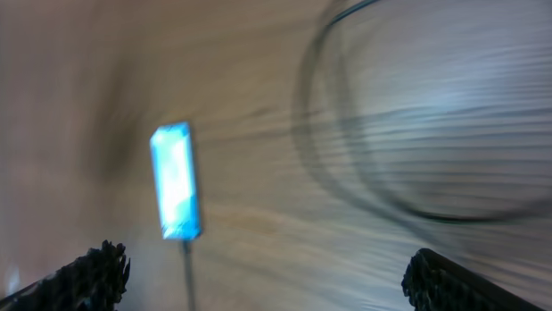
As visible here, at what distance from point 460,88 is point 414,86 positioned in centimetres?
3.6

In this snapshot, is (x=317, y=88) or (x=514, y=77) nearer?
(x=514, y=77)

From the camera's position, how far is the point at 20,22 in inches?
26.17

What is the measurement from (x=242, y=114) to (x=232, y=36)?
0.098 m

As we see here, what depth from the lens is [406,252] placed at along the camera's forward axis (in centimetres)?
27.2

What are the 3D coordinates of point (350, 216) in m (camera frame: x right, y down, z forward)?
(0.077, 0.063, 0.296)

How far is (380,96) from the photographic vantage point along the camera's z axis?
27.4 centimetres

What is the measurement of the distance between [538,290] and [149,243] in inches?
18.87

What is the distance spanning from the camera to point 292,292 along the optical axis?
33.8 centimetres

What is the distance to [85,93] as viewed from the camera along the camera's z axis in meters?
0.540

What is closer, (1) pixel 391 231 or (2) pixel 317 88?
(1) pixel 391 231

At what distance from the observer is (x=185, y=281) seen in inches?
16.96

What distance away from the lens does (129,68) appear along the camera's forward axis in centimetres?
46.6

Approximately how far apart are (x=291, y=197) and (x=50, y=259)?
2.228 feet

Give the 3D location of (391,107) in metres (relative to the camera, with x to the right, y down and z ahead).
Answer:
(0.108, -0.044, 0.270)

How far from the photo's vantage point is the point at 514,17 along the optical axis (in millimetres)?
221

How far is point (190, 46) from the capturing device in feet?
1.290

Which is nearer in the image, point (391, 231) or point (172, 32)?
point (391, 231)

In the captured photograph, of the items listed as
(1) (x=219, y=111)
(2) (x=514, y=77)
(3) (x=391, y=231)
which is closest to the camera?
(2) (x=514, y=77)

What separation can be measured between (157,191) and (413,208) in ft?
1.185

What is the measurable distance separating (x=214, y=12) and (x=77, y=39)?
1.152 feet

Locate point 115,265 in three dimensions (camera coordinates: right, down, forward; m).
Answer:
(-0.049, 0.033, 0.086)

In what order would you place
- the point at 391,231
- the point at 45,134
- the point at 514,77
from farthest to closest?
the point at 45,134 → the point at 391,231 → the point at 514,77
